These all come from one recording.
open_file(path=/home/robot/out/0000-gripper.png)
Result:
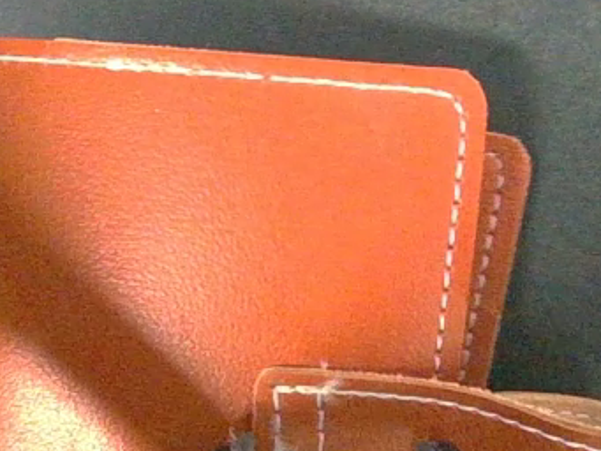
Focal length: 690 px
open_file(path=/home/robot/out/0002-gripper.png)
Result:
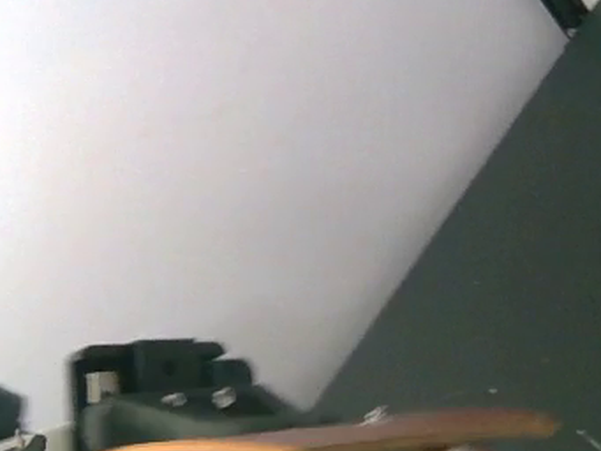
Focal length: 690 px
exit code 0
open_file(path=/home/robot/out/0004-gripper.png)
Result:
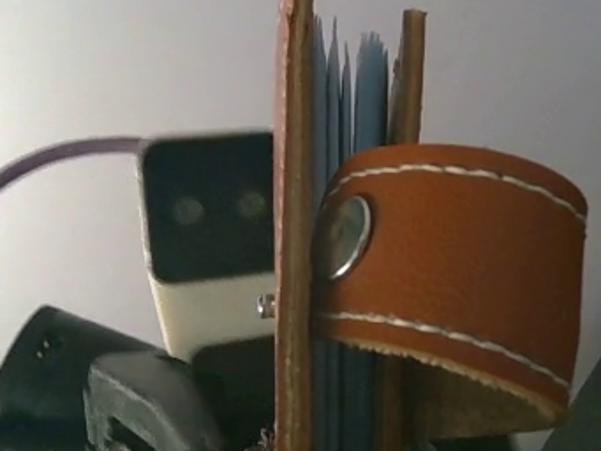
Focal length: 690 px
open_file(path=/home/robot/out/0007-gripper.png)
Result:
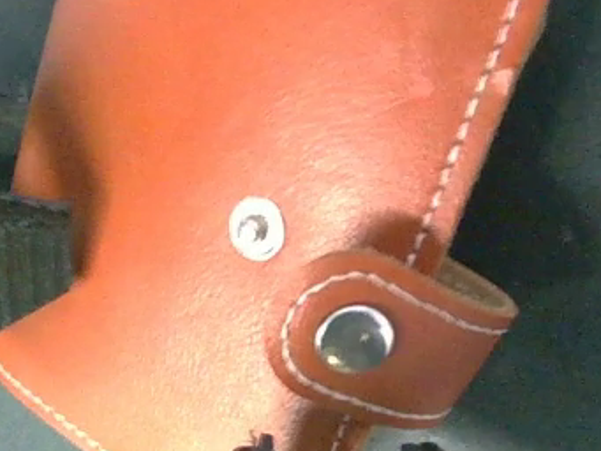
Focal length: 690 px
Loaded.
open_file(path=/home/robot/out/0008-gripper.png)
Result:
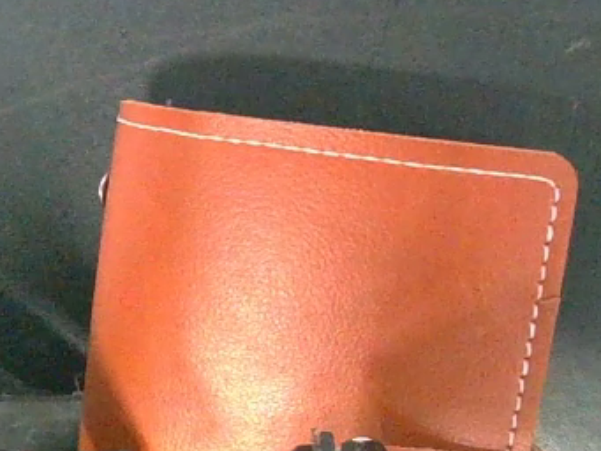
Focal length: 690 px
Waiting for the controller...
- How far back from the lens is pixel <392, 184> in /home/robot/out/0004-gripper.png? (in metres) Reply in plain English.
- That's 0.078 m.
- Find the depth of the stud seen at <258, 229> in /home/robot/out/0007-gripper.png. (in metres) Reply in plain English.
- The depth is 0.096 m.
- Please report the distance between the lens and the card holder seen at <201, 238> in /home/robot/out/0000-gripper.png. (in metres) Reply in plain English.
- The depth is 0.091 m.
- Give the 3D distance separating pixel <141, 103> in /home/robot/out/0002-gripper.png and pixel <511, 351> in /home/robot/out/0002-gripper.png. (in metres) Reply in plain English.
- ~0.428 m
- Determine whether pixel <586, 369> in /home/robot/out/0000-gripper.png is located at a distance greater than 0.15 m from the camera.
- No.
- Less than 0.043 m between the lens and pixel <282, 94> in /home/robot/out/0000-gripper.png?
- No.
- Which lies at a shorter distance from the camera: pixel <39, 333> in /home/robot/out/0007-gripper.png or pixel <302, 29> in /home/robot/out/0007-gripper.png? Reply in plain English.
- pixel <302, 29> in /home/robot/out/0007-gripper.png
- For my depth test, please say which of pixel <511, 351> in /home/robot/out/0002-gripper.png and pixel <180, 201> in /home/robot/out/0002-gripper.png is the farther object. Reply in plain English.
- I think pixel <180, 201> in /home/robot/out/0002-gripper.png.
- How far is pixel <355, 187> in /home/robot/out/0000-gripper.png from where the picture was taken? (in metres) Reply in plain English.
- Somewhere near 0.090 m.
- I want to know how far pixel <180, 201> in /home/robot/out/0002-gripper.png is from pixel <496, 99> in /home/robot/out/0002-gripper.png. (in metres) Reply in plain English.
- roughly 0.429 m
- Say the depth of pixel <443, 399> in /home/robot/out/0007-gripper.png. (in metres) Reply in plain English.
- It's roughly 0.087 m from the lens.
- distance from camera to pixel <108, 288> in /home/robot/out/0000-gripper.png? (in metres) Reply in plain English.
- Its depth is about 0.093 m.
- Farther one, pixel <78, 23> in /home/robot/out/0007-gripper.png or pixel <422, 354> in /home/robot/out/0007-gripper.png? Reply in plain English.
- Pixel <78, 23> in /home/robot/out/0007-gripper.png is deeper.
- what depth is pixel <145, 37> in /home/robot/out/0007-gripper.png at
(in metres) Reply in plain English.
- It's roughly 0.102 m from the lens.
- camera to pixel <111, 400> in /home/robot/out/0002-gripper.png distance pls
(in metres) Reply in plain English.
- Looks like 0.230 m.
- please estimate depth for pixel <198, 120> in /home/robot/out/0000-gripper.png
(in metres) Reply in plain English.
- It's 0.090 m away.
